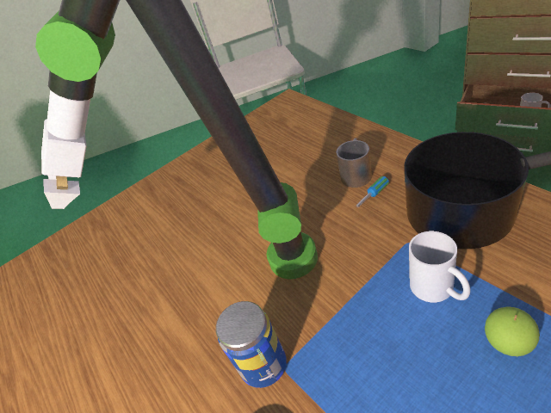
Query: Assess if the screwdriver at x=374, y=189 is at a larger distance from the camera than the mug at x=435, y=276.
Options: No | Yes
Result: Yes
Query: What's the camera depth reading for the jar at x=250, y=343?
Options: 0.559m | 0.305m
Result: 0.559m
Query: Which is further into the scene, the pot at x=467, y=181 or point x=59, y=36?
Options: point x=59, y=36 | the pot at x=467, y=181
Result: the pot at x=467, y=181
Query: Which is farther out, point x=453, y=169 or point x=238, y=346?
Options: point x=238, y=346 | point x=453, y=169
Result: point x=453, y=169
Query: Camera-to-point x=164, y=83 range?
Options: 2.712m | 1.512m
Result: 2.712m
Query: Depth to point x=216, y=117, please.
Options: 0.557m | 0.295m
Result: 0.557m
